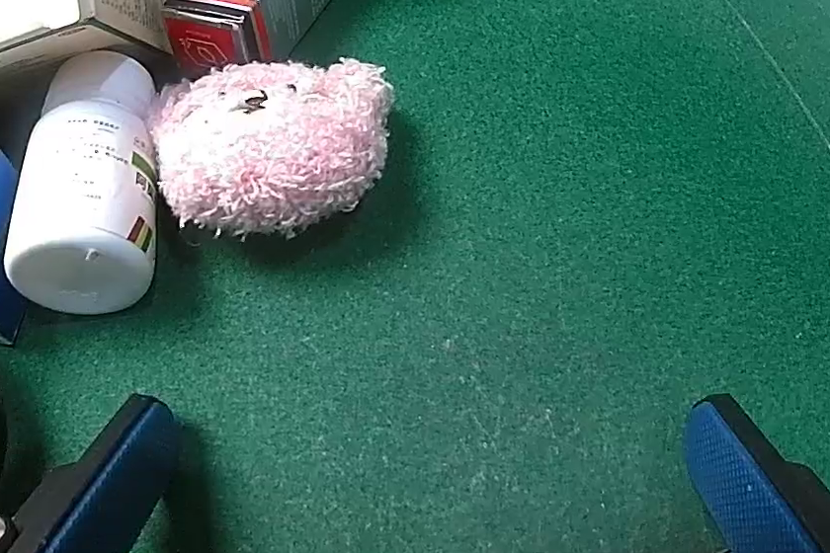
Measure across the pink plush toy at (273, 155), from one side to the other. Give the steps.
Real size: about 4.0 cm
Edge pixels: (269, 63), (278, 234)
Size in pixels = sqrt((278 - 269)^2 + (234 - 63)^2) = 171 px
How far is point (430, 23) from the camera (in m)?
0.19
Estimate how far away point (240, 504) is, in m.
0.12
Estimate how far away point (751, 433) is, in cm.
9.5
